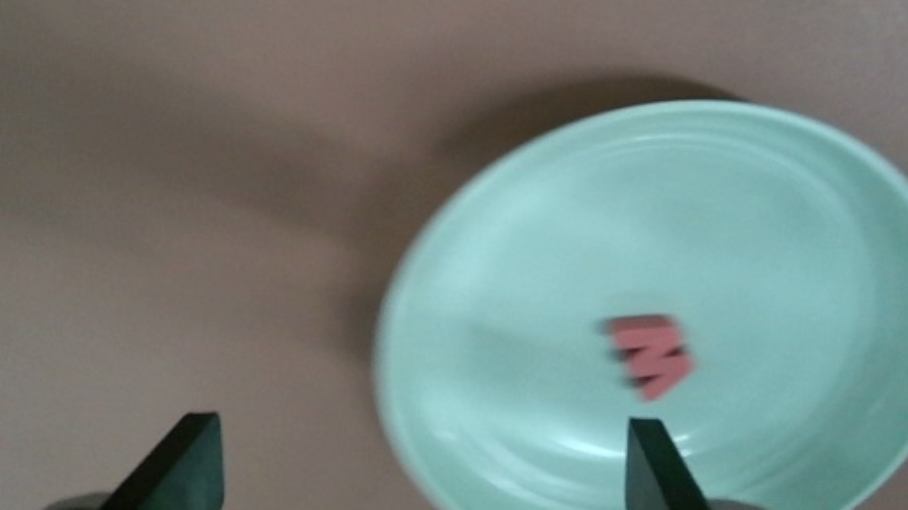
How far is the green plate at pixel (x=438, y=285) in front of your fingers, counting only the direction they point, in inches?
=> about 3.1 inches
